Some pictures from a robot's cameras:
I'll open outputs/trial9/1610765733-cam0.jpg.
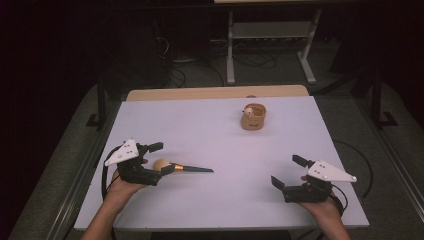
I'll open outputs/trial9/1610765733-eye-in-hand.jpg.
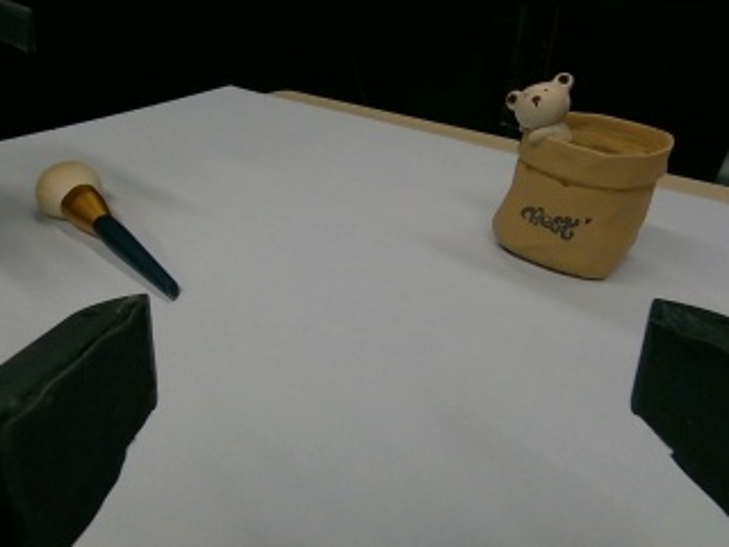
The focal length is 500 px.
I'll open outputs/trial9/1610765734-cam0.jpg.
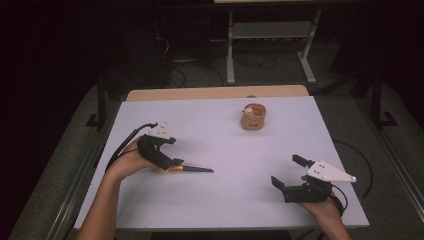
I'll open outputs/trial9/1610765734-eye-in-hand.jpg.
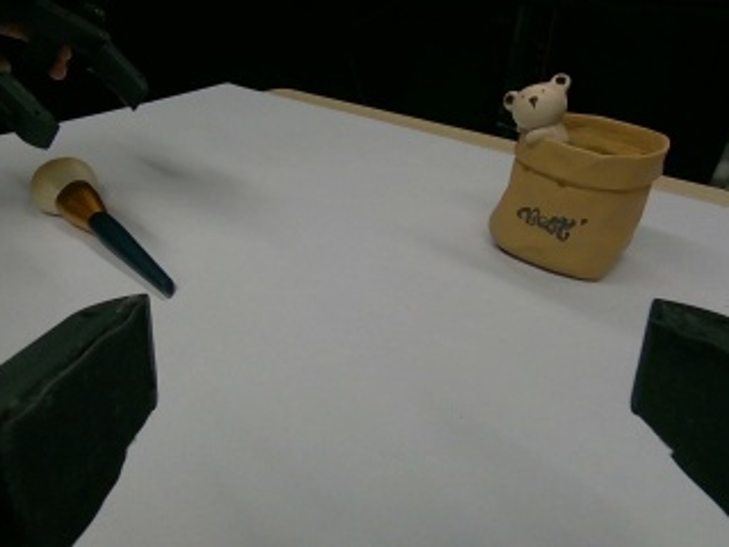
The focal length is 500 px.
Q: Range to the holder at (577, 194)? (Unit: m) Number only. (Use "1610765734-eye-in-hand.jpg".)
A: 0.271
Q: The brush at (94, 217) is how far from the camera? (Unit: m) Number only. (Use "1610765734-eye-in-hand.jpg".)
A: 0.318
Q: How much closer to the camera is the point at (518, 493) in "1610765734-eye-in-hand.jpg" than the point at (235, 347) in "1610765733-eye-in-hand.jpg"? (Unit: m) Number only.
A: 0.064
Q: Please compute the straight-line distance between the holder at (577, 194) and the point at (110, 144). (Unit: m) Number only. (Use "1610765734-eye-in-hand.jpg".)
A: 0.439
